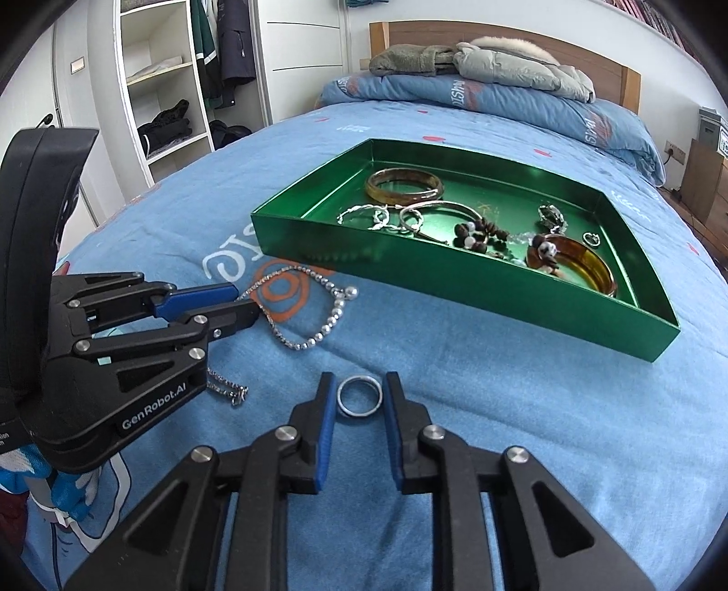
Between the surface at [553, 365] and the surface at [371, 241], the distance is 12 cm.
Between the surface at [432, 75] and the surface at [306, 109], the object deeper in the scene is the surface at [306, 109].
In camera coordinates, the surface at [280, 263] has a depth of 19 cm.
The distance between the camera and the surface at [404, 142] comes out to 29 cm.
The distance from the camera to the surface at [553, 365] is 12 cm.
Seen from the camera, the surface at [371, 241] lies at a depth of 15 cm.
